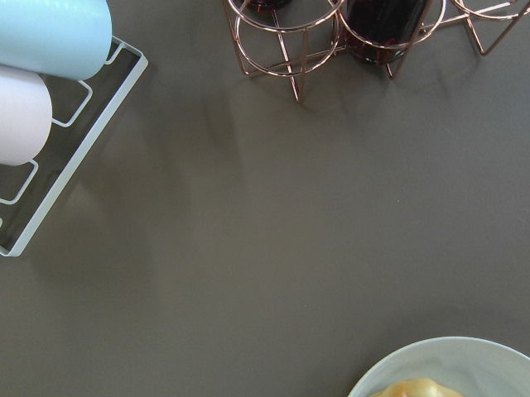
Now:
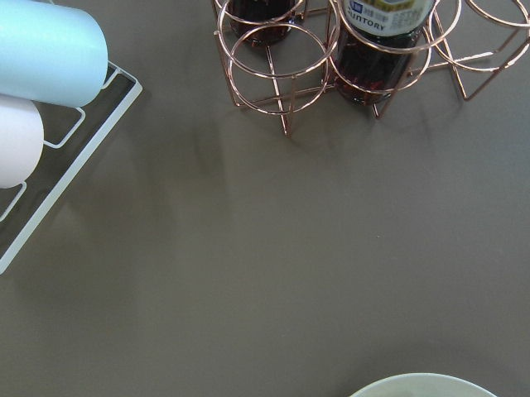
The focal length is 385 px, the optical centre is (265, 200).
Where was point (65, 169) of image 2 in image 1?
[75, 148]
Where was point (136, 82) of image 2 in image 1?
[141, 56]
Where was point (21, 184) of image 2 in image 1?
[32, 164]
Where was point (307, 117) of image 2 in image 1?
[318, 82]
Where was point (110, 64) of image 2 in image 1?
[114, 38]
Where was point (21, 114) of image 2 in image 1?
[27, 87]
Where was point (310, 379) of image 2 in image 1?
[334, 347]
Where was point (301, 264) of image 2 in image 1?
[319, 232]
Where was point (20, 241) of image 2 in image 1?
[35, 222]
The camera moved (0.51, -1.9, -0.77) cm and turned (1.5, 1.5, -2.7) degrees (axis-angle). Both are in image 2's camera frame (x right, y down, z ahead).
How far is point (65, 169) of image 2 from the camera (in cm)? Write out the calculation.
Same point in image 1: (75, 148)
Lens distortion: small
With the camera's turn undone = (75, 148) rotated by (-1.5, -1.5, 2.7) degrees = (65, 148)
Parallax in y = 148 - 169 = -21 px
Pixels from centre = 148 - 200 = -52 px
Depth = (focal length * move down - pixels from centre * move ahead) / parallax = (385 * (-1.9) - (-52) * (-0.77)) / (-21) = (-731.5 - 40.04) / (-21) = -771.54 / (-21) = 36.7 cm
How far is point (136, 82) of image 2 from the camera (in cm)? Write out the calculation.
Same point in image 1: (141, 56)
Lens distortion: small
With the camera's turn undone = (141, 56) rotated by (-1.5, -1.5, 2.7) degrees = (138, 60)
Parallax in y = 60 - 82 = -22 px
Pixels from centre = 60 - 200 = -140 px
Depth = (focal length * move down - pixels from centre * move ahead) / parallax = (385 * (-1.9) - (-140) * (-0.77)) / (-22) = (-731.5 - 107.8) / (-22) = -839.3 / (-22) = 38.1 cm
